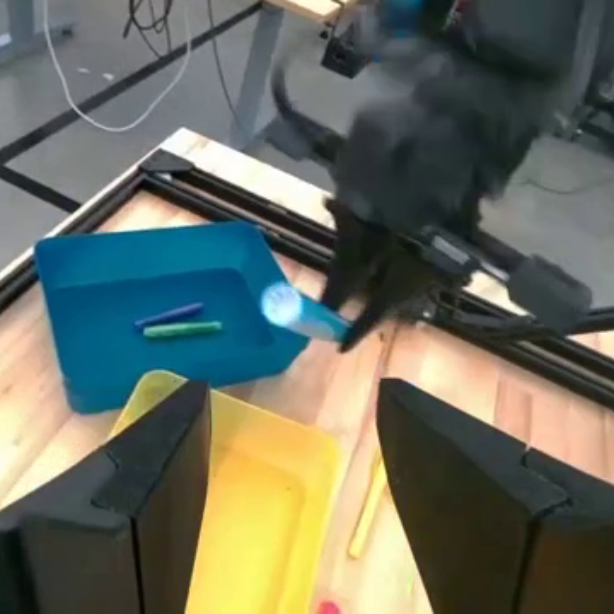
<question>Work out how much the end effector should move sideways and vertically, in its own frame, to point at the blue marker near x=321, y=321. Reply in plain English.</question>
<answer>The alignment correction needed for the blue marker near x=321, y=321 in the end effector's frame is 2.9 cm right and 5.2 cm down.</answer>
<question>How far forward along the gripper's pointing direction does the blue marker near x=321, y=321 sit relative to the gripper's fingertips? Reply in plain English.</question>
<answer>The approach depth from the fingertips to the blue marker near x=321, y=321 is about 18.3 cm.</answer>
